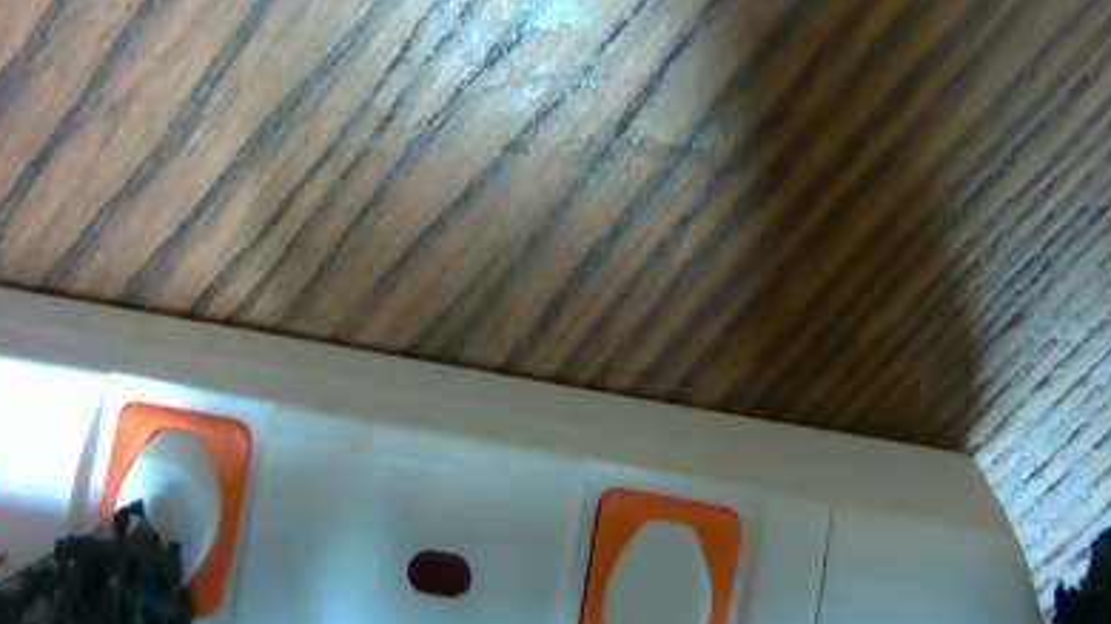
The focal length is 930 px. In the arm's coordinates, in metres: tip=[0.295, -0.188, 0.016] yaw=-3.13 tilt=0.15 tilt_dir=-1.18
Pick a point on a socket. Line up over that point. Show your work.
Socket: pixel (875, 554)
Where the gripper would land: (637, 559)
Error right in the image ≈ 0.025 m
Error up in the image ≈ 0.000 m
Image right, in the arm's axes = (cos(yaw), sin(yaw)) = (cos(-3.13), sin(-3.13)) = (-1.000, -0.012)
Image up, in the arm's axes = (-sin(yaw), cos(yaw)) = (0.012, -1.000)
Move = error right * image right + error up * image up = 0.025 * (-1.000, -0.012) + 0.000 * (0.012, -1.000) = (-0.025, 0.000) m
Target = tip + move = (0.295, -0.188) + (-0.025, 0.000) = (0.270, -0.188) m
Length of the move = sqrt((-0.025)^2 + 0.000^2) = 0.025 m
Lined up before the move (within 0.02 m)? 0.025 >= 0.02, so no
